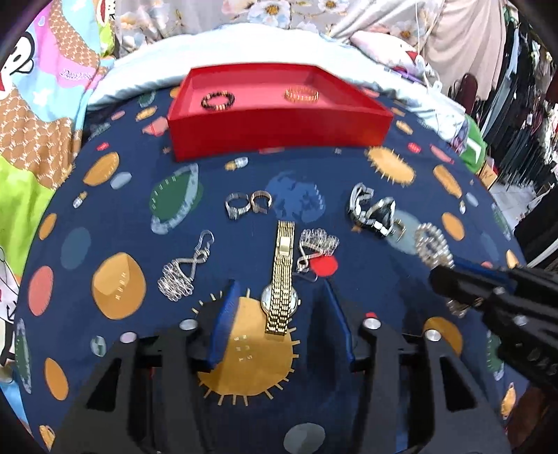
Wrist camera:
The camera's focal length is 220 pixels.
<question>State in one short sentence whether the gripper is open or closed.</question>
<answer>The gripper is open.</answer>
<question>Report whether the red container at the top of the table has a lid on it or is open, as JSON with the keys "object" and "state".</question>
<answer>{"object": "red container", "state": "open"}</answer>
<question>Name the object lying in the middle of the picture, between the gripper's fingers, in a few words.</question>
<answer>a gold-coloured wristwatch</answer>
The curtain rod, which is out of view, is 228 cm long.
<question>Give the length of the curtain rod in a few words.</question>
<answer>228 cm</answer>
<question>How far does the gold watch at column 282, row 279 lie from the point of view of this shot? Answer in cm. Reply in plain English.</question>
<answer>That's 13.2 centimeters.</answer>
